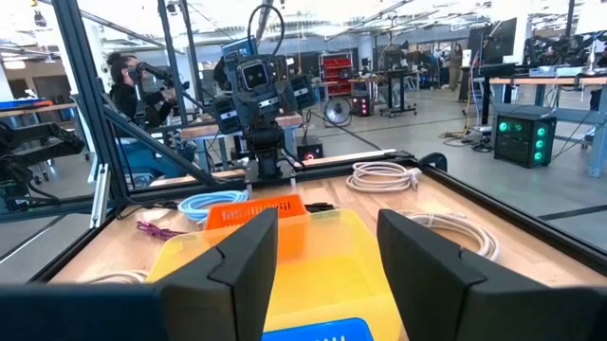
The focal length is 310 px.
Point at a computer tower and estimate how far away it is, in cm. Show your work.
Pixel: (525, 131)
Opposite edges: (520, 165), (527, 115)
Apparent span = √((527 − 520)² + (165 − 115)²) = 50 px
True span ≈ 50.6 cm
Distance = focal length × true span ÷ apparent span = 310 × 50.6 ÷ 50 = 313.7 cm
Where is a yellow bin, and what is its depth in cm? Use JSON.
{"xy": [329, 288], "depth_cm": 37.5}
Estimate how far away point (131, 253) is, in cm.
51.6
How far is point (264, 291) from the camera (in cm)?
8.3
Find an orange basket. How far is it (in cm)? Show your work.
Pixel: (229, 214)
Opposite edges: (207, 218), (303, 203)
Apparent span = √((303 − 207)² + (218 − 203)²) = 97 px
True span ≈ 15.9 cm
Distance = focal length × true span ÷ apparent span = 310 × 15.9 ÷ 97 = 50.8 cm
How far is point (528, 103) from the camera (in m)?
3.536
